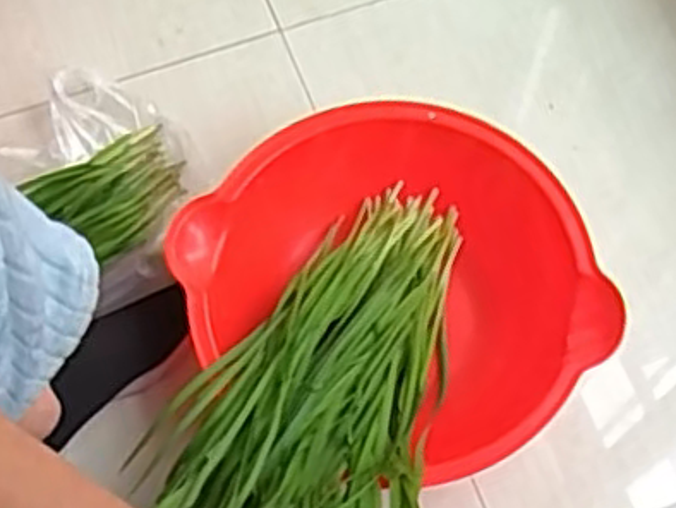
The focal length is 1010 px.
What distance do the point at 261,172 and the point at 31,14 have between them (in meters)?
0.324

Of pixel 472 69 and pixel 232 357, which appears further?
pixel 472 69

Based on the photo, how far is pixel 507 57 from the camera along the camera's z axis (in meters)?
0.931

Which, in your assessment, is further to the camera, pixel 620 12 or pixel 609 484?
pixel 620 12

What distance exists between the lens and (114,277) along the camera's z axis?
0.774 meters

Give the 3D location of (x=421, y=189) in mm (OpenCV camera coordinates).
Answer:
(70, -53, 838)

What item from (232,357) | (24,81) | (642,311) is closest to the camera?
(232,357)

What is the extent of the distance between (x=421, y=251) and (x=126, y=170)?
0.259 metres

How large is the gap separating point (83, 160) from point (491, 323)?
37.5 centimetres

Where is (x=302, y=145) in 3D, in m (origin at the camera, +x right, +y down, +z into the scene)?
(-0.027, -0.084, 0.795)

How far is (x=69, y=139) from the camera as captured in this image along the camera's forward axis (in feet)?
2.895

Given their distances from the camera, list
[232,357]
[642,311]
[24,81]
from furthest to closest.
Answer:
[24,81] → [642,311] → [232,357]

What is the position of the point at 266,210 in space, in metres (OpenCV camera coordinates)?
(-0.055, -0.033, 0.794)

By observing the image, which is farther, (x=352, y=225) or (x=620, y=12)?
(x=620, y=12)

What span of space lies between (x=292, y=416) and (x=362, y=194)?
0.740 ft

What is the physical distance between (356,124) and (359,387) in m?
0.215

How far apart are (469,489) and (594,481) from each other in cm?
9.9

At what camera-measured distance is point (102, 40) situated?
944mm

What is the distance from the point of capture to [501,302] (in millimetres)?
800

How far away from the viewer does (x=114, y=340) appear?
78.1 cm

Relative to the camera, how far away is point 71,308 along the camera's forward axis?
2.024ft

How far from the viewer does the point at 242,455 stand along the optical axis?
0.674 meters

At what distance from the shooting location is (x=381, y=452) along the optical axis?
692 millimetres
